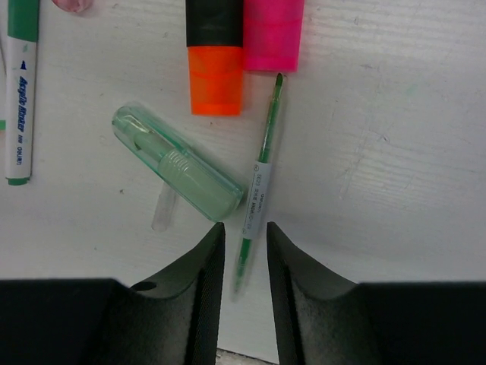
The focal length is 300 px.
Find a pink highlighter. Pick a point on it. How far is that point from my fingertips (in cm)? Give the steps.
Where the fingertips would meet: pixel (246, 223), depth ≈ 14.9 cm
Pink highlighter: pixel (273, 33), depth ≈ 12.9 cm
Forward = object depth - fingertip depth = 12.9 - 14.9 = -2.0 cm
Right of the fingertips ≈ 1.2 cm
Down from the fingertips ≈ -8.4 cm
Distance = sqrt(forward^2 + right^2 + down^2) = sqrt((-2.0)^2 + 1.2^2 + (-8.4)^2) = 8.7 cm
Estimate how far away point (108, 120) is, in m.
0.17
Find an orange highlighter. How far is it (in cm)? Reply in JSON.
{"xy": [216, 84], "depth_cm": 14.3}
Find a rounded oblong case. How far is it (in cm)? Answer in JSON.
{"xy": [178, 163], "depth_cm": 16.5}
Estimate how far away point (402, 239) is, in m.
0.17
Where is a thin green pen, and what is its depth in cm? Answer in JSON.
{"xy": [260, 182], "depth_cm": 16.8}
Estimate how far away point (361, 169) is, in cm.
15.9
